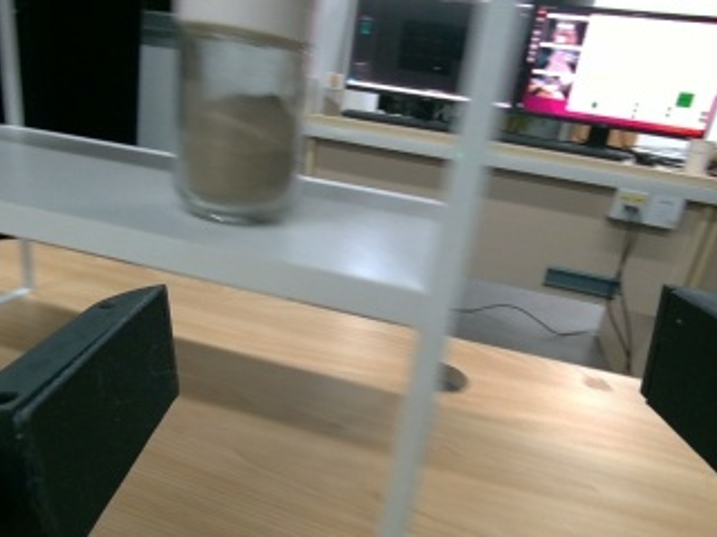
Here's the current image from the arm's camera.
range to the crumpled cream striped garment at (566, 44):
Not visible
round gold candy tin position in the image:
No round gold candy tin in this image
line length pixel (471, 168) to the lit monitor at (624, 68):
165.6 cm
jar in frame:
Yes
